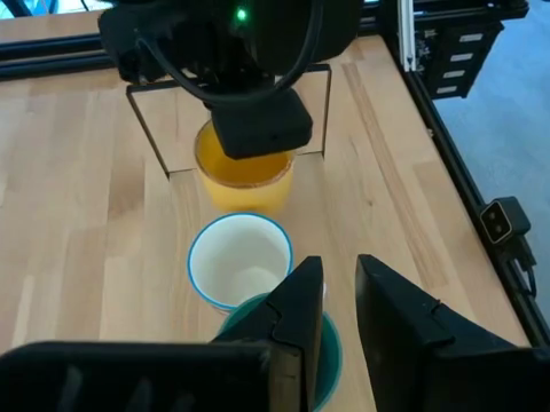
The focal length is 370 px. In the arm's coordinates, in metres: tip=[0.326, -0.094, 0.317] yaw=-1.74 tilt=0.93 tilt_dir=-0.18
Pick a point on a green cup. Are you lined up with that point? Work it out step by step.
Green cup: pixel (331, 349)
Spot straight below the gripper: (313, 402)
Gap right in the image ≈ 0.008 m
Gap up in the image ≈ 0.017 m
Image right, in the arm's axes = (cos(yaw), sin(yaw)) = (cos(-1.74), sin(-1.74)) = (-0.168, -0.986)
Image up, in the arm's axes = (-sin(yaw), cos(yaw)) = (0.986, -0.168)
Move = gap right · image right + gap up · image up = 0.008 · (-0.168, -0.986) + 0.017 · (0.986, -0.168) = (0.015, -0.011) m
Target = tip + move = (0.326, -0.094) + (0.015, -0.011) = (0.341, -0.105) m
Distance to move = √(0.015² + (-0.011)²) = 0.019 m
Lined up (within 0.02 m)? 0.019 < 0.02, so yes
